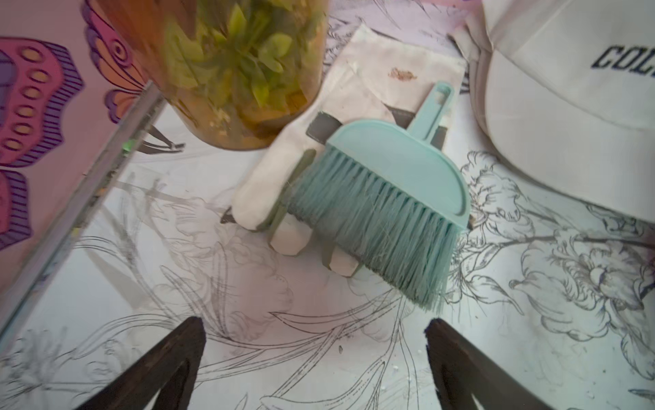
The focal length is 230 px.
The along-axis distance from the fingertips to the cream cap at 567,107 works out to 14.1 cm.
On the wrist cam picture, the teal brush at 382,198 is away from where the fingers aim, vertically, by 1.1 cm up.
From the fingertips, the distance to the white glove at 372,77 comes to 23.3 cm.
Lining up the fingers on the cream cap at 567,107 means moving them 20.9 cm to the right and 6.7 cm up.
The side of the gripper that the teal brush at 382,198 is on is the right.
Projected onto the approach axis, the distance from the fingertips to the teal brush at 382,198 comes to 9.4 cm.
